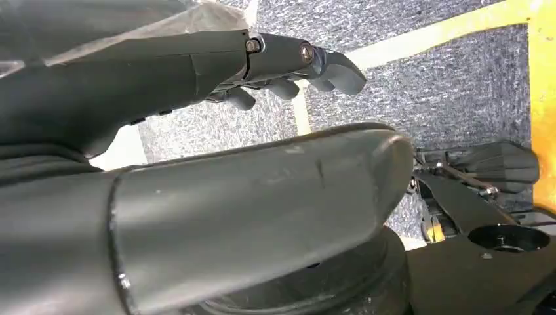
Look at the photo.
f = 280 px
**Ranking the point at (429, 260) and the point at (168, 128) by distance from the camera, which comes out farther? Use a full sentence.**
Between the point at (168, 128) and the point at (429, 260), the one that lies farther from the camera is the point at (168, 128).

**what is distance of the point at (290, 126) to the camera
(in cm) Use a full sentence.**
Judging by eye, the point at (290, 126) is 80.8 cm from the camera.

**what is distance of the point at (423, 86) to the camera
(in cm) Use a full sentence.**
Along the camera's viewing axis, the point at (423, 86) is 55.1 cm out.

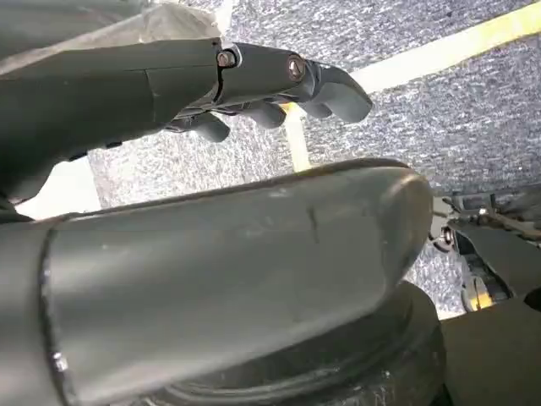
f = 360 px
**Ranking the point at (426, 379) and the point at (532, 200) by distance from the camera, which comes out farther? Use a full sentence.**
Between the point at (532, 200) and the point at (426, 379), the one that lies farther from the camera is the point at (532, 200).

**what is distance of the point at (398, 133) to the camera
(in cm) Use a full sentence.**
Judging by eye, the point at (398, 133) is 61.9 cm from the camera.

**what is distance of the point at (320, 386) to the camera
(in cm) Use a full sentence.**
Along the camera's viewing axis, the point at (320, 386) is 9.5 cm out.

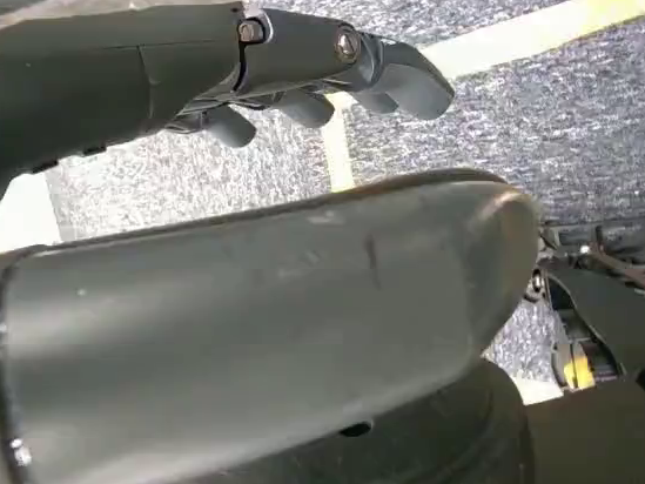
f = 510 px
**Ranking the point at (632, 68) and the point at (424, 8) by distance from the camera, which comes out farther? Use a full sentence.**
Between the point at (424, 8) and the point at (632, 68), the one that lies farther from the camera is the point at (424, 8).

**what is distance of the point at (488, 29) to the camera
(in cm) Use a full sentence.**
Judging by eye, the point at (488, 29) is 58.2 cm from the camera.

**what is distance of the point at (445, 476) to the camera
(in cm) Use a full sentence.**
Along the camera's viewing axis, the point at (445, 476) is 10.6 cm out.

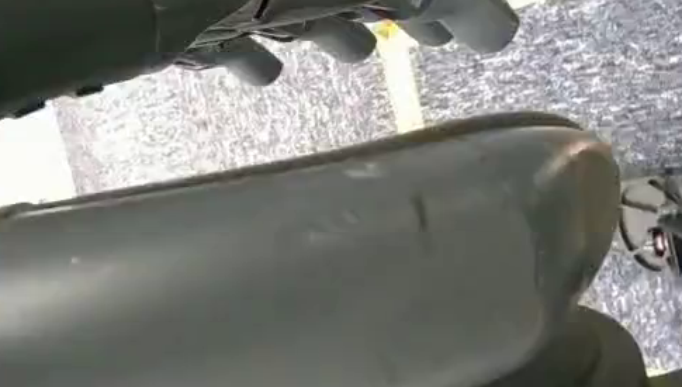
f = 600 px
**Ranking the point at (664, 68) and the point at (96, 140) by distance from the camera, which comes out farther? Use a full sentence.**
Between the point at (96, 140) and the point at (664, 68), the one that lies farther from the camera is the point at (96, 140).

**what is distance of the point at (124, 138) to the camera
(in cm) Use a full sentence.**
Judging by eye, the point at (124, 138) is 131.2 cm from the camera.

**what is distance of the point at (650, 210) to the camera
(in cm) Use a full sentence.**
Along the camera's viewing axis, the point at (650, 210) is 57.5 cm out.

